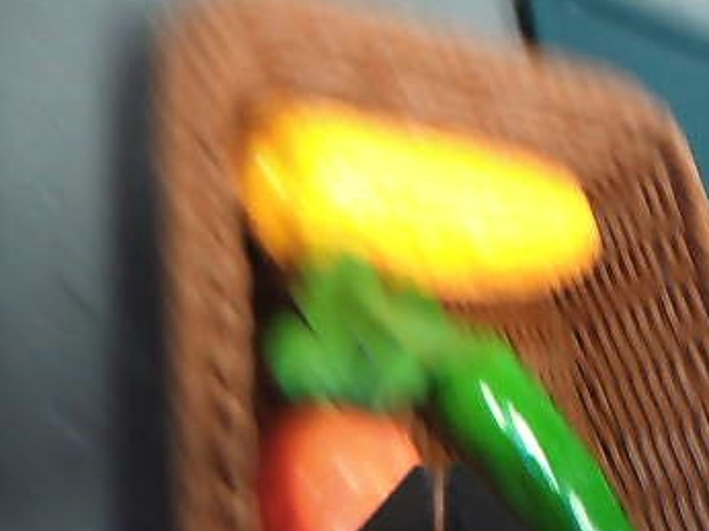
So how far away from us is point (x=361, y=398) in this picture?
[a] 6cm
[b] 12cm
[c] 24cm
c
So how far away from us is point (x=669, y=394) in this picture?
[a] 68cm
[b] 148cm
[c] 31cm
c
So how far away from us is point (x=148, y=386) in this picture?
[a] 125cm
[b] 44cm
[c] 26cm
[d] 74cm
c
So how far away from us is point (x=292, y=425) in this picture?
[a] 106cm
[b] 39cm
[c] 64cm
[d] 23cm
d
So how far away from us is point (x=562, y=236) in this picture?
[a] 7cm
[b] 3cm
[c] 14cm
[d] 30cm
d
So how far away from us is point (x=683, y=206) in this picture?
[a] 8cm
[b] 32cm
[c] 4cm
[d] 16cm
b
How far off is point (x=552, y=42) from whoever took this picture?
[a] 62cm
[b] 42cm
b
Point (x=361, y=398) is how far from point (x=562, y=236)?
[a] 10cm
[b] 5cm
a
